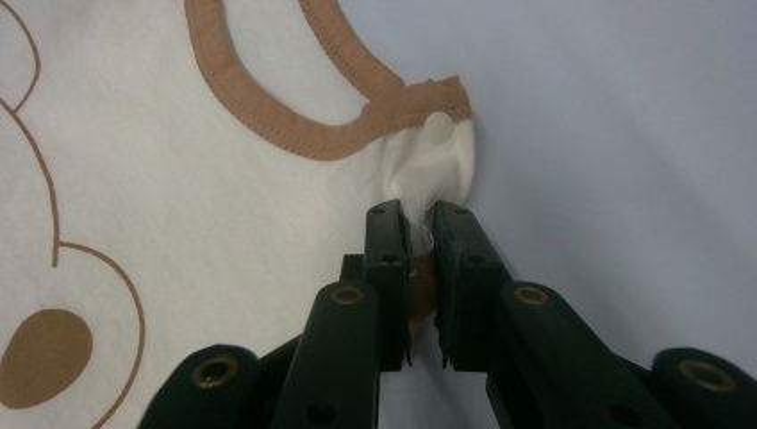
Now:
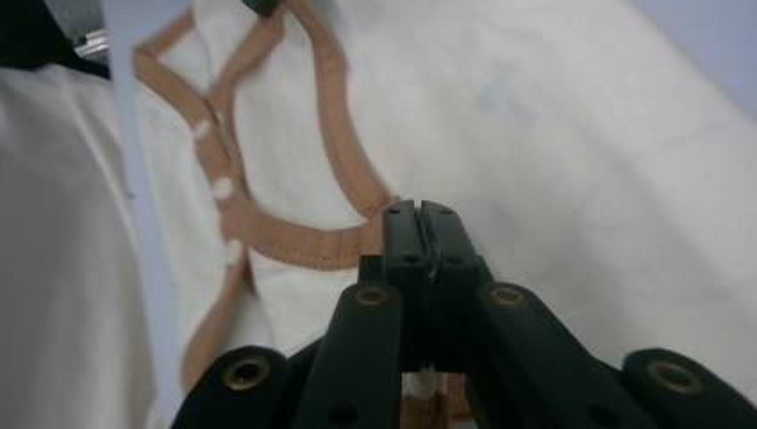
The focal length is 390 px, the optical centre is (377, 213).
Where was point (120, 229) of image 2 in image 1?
out of view
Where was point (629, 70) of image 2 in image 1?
[199, 171]
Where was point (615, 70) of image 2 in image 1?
[182, 171]
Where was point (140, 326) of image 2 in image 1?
out of view
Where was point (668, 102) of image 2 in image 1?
[231, 218]
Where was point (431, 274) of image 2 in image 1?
on the gripper
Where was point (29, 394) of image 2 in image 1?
out of view
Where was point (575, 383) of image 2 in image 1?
on the gripper
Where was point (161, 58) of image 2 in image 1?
out of view
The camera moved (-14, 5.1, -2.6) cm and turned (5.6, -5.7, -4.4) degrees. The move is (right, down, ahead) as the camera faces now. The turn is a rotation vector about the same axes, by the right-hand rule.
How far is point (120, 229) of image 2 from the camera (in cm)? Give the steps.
Same point in image 1: out of view, so can't triangulate
Depth: about 18.0 cm
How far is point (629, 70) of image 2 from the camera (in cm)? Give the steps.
Same point in image 1: (199, 171)
Lens distortion: small
Corrected for the turn = (199, 171) rotated by (-5.6, 5.7, 4.4) degrees = (247, 199)
Shift in x = 247 - 629 = -382 px
Pixels from centre = 247 - 377 = -130 px
Depth = (focal length * move right - pixels from centre * move ahead) / shift = (390 * (-14) - (-130) * (-2.6)) / (-382) = (-5460 - 338) / (-382) = -5798 / (-382) = 15.2 cm
